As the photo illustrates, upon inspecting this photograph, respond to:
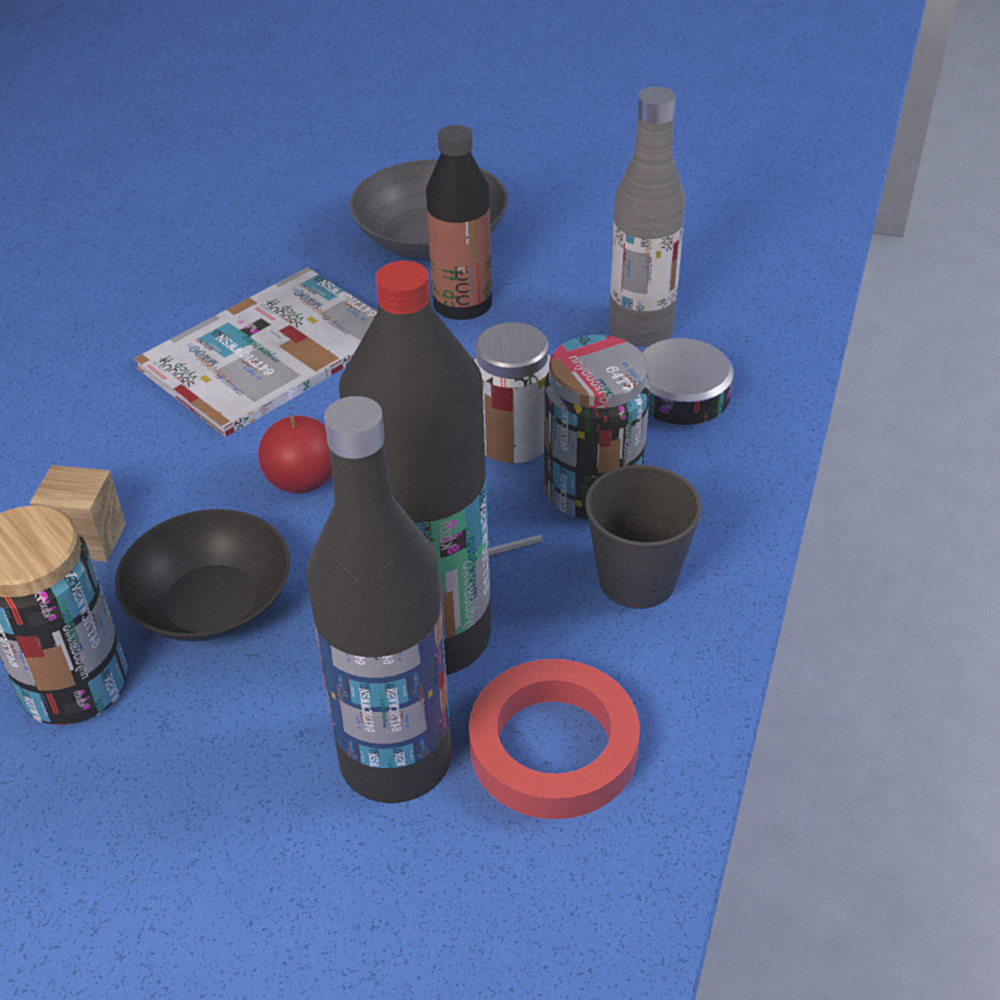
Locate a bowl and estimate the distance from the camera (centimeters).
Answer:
[203,574], 102.1 centimeters

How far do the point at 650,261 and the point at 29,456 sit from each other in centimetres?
55.2

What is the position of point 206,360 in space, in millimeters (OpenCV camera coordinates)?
(-263, -125, 1200)

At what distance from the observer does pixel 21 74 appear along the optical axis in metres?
1.627

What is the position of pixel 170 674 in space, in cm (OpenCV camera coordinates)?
(-23.5, 12.5, 95.7)

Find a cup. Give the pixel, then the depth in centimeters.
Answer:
(641, 518), 101.2 centimeters

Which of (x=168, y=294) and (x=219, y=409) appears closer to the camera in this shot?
(x=219, y=409)

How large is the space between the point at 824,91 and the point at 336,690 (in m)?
1.066

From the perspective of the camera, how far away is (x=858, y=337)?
91.77 inches

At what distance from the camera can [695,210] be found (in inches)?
54.42

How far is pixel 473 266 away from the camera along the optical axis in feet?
3.989

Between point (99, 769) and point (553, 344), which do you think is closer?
point (99, 769)

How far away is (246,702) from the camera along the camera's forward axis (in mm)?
938

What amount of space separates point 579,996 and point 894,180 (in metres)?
2.026

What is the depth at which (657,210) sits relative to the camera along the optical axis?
112.2 centimetres

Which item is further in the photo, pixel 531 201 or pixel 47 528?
pixel 531 201

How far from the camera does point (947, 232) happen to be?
256.0 centimetres

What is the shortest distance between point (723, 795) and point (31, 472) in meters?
0.623

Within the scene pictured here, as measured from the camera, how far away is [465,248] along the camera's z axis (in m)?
1.200
